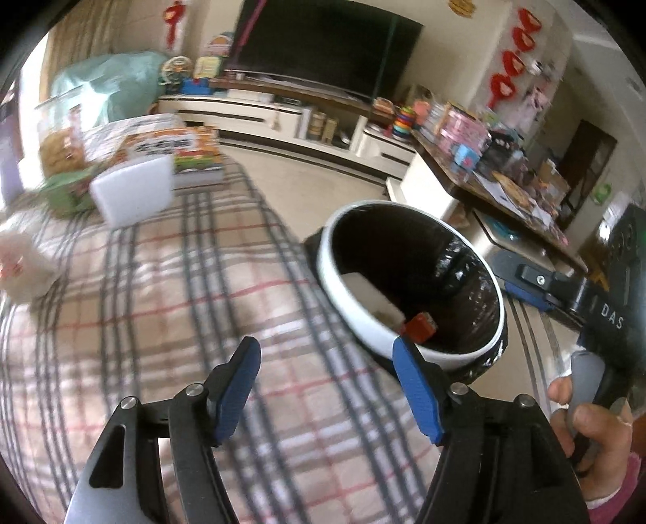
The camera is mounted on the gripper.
Query: The spot at pixel x=374, y=485 — depth?
Options: 218 millimetres | 113 millimetres | 58 millimetres | 30 millimetres
Result: 113 millimetres
Query: The spot at pixel x=180, y=219 — depth?
Options: 124 millimetres | 204 millimetres | 336 millimetres
Result: 204 millimetres
Query: Is it the case that the spot at pixel x=253, y=304 is closer to the camera than the spot at pixel x=217, y=91?
Options: Yes | No
Result: Yes
Query: Need depth of the spot at pixel x=417, y=155 from the camera.
Options: 1146 millimetres | 342 millimetres | 626 millimetres | 186 millimetres
Result: 1146 millimetres
Query: Give the 3D distance separating the spot at pixel x=374, y=485 and the spot at pixel x=217, y=91.
Options: 772 millimetres | 1992 millimetres | 1240 millimetres
Result: 1992 millimetres
Query: How far away from the viewer does the spot at pixel x=460, y=259 sit?
Options: 49 millimetres | 277 millimetres | 87 millimetres | 156 millimetres
Result: 277 millimetres
